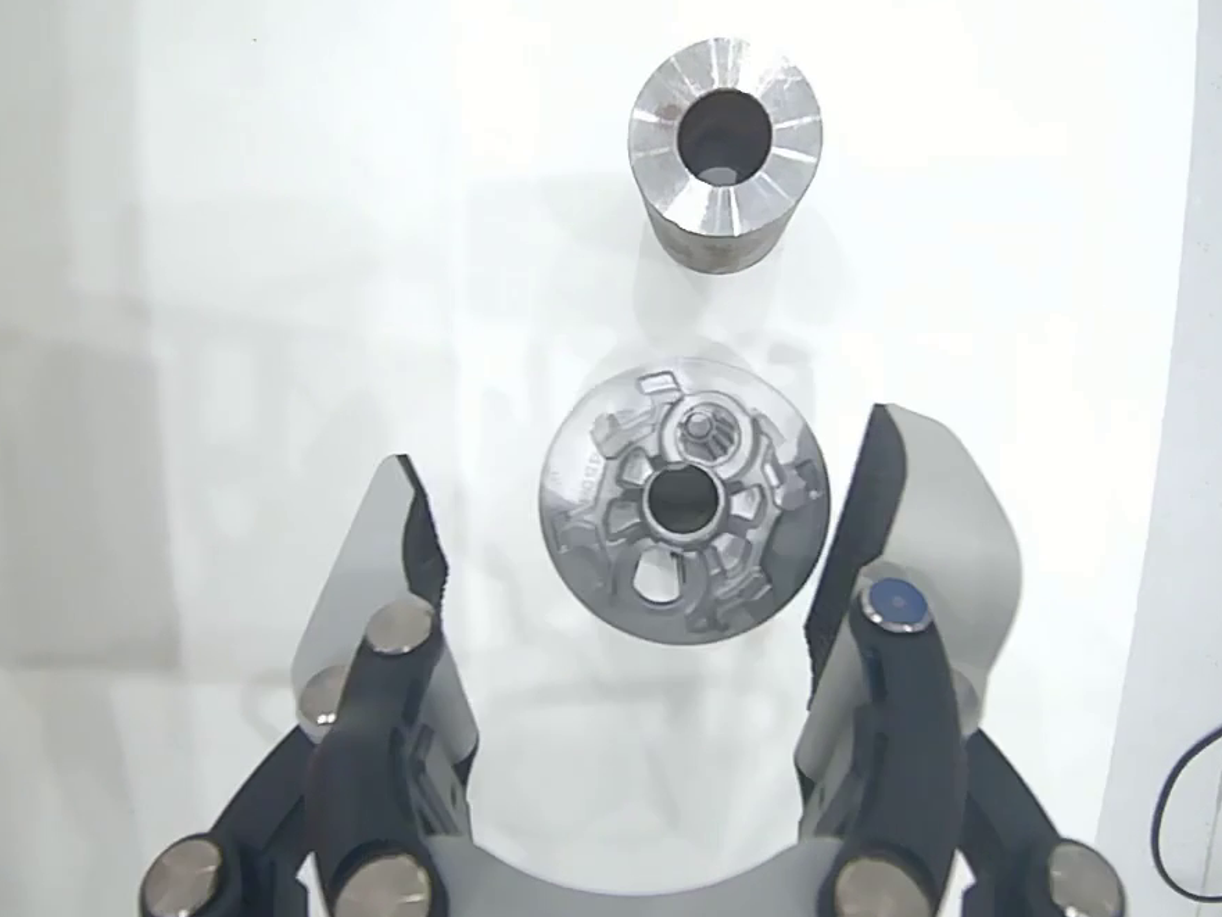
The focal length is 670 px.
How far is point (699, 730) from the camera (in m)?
0.196
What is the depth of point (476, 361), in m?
0.189
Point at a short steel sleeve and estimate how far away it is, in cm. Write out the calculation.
Pixel: (728, 153)
Endpoints: (632, 110), (803, 195)
Size in pixels = √((803 - 632)² + (195 - 110)²) = 191 px
Real size ≈ 3.7 cm
Depth = focal length × real size / size in pixels = 670 × 3.7 / 191 = 13.0 cm
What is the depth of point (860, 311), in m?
0.179
